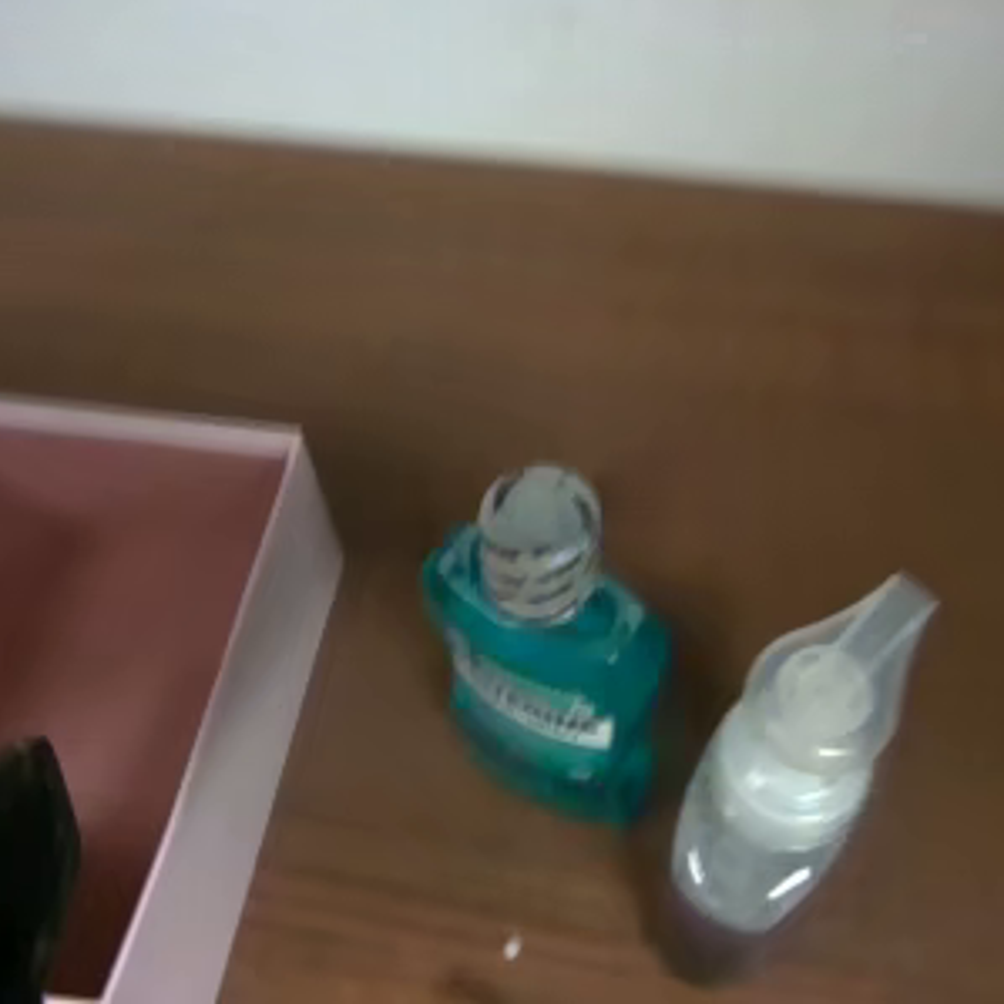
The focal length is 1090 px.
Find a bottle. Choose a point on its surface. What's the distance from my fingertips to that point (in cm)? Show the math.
Where the fingertips would meet: pixel (593, 797), depth ≈ 9.5 cm
Bottle: pixel (780, 787), depth ≈ 27.5 cm
Ahead = object depth - fingertip depth = 27.5 - 9.5 = 18.0 cm
Right of the fingertips ≈ 4.7 cm
Down from the fingertips ≈ 6.4 cm
Distance = √(ahead² + right² + down²) = √(18.0² + 4.7² + 6.4²) = 19.7 cm
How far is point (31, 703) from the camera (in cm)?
42.7
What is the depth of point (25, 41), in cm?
61.6
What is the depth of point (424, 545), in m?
0.48
